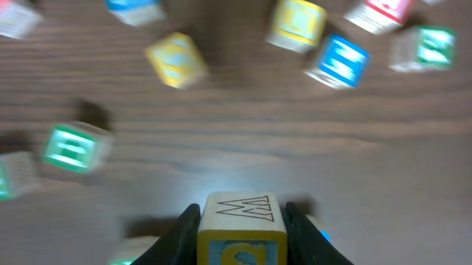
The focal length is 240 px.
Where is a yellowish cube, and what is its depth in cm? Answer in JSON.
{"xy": [174, 56], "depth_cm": 17.6}
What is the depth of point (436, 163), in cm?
24.3
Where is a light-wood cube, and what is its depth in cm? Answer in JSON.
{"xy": [18, 174], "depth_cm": 18.8}
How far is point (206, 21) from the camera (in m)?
0.20
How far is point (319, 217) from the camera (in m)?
0.24
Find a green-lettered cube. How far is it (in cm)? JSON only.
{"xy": [423, 45], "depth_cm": 19.4}
